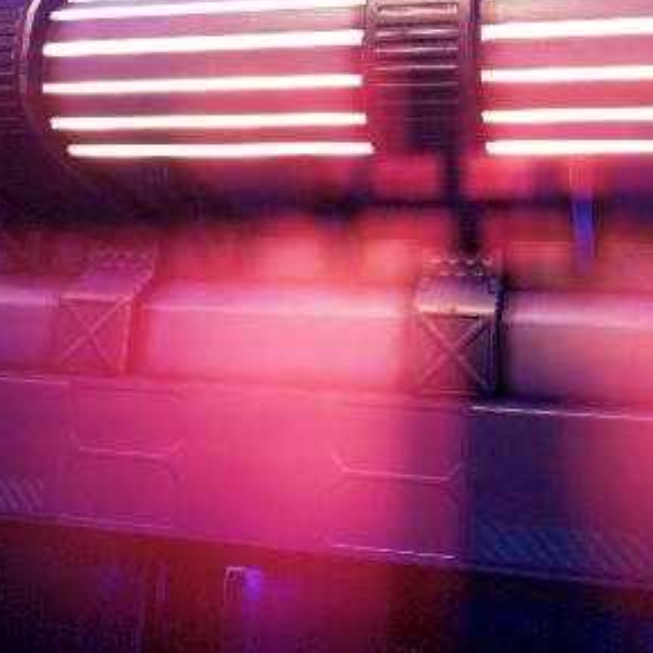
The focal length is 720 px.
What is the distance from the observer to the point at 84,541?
4372 mm

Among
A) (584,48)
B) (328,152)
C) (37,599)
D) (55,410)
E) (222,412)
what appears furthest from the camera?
(37,599)

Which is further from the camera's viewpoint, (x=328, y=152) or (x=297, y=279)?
(x=297, y=279)

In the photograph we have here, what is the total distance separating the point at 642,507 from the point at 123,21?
2.87 meters

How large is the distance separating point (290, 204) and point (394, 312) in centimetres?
72

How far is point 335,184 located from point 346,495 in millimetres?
1337

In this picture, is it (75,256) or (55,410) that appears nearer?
(55,410)

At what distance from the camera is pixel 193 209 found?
3573 millimetres

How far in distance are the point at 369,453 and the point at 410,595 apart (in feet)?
2.82

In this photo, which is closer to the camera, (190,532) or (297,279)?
(190,532)

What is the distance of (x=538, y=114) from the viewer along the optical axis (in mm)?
2458

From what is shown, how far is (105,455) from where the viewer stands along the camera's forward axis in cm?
369

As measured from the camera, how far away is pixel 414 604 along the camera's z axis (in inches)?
143

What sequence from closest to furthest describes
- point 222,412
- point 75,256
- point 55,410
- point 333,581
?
point 222,412 → point 55,410 → point 333,581 → point 75,256

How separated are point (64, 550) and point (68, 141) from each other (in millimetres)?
2429

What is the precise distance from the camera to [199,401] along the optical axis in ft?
11.5

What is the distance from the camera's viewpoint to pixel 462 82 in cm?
243

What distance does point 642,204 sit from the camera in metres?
2.87

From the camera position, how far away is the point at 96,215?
381 cm

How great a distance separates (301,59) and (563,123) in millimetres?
1040

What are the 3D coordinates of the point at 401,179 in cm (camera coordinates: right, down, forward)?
(30, -60, 286)

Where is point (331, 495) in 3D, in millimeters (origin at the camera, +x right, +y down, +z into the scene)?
(48, 691, 3286)

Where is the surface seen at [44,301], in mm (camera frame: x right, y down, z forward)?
(-1446, -176, 4184)
